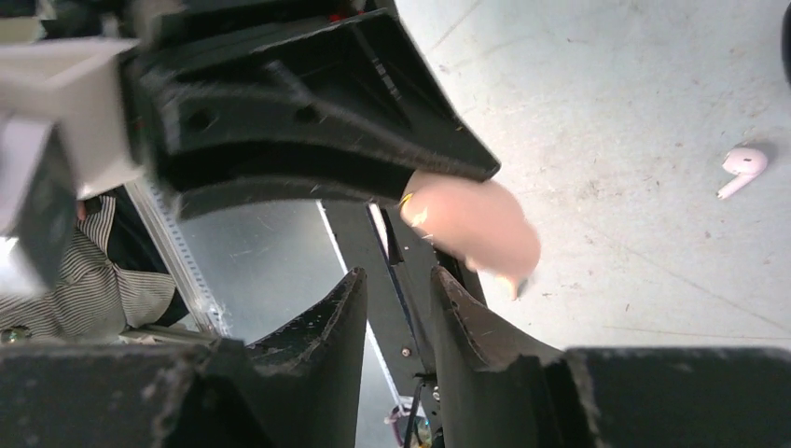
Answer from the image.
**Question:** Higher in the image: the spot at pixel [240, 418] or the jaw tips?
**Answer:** the jaw tips

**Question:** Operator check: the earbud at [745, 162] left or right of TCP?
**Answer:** right

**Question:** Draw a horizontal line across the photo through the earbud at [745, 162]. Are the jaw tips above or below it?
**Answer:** below

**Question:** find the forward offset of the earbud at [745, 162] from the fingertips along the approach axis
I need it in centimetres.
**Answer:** 8.2 cm

